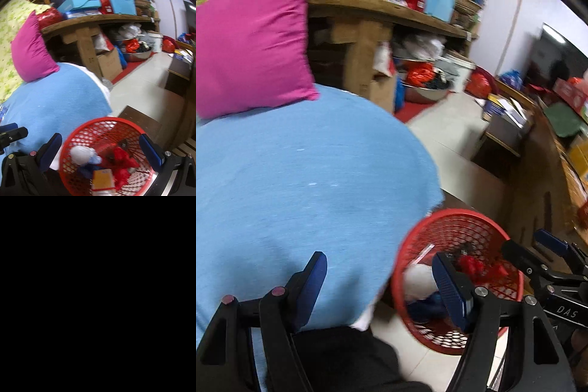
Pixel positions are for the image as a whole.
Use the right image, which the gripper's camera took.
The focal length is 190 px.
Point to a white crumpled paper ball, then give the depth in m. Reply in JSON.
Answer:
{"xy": [418, 279], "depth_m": 0.249}

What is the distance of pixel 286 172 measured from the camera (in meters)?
0.21

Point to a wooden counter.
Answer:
(559, 181)

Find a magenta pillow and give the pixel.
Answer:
(246, 51)

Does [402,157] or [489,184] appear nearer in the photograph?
[402,157]

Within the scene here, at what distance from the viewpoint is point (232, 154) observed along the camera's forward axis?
0.21m

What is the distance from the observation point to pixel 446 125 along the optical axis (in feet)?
3.69

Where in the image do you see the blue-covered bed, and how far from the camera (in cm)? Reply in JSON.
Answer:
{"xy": [273, 196], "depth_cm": 19.0}

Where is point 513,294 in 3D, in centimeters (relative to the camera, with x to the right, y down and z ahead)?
(22.3, 17.1, 24.7)

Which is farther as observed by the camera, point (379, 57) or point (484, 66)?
point (484, 66)

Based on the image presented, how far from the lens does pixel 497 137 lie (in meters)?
0.77

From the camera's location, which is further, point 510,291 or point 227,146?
point 510,291

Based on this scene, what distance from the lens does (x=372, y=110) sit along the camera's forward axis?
327 mm

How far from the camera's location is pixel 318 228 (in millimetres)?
188

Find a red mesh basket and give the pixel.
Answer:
(457, 217)

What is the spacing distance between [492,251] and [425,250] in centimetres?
14.0

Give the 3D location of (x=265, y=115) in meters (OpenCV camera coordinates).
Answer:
(-0.240, -0.163, 0.274)

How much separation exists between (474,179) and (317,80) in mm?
852

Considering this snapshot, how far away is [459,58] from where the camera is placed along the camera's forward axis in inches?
49.47

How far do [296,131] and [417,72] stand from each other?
1.03 meters

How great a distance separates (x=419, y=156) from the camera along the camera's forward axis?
314 millimetres

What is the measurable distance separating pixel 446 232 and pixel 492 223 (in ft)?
0.30
